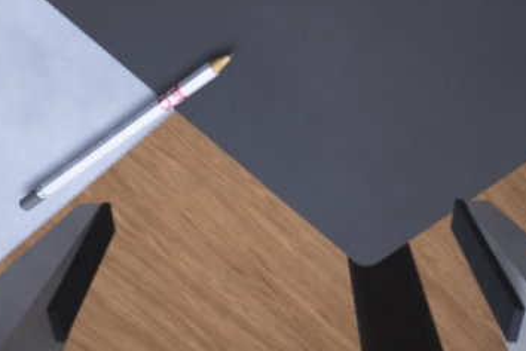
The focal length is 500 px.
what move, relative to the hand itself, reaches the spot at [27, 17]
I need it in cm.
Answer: Left: 11.2 cm, up: 2.3 cm and forward: 11.0 cm.
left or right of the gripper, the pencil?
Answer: Left.
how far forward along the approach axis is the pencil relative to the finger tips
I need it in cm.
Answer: 10.1 cm.
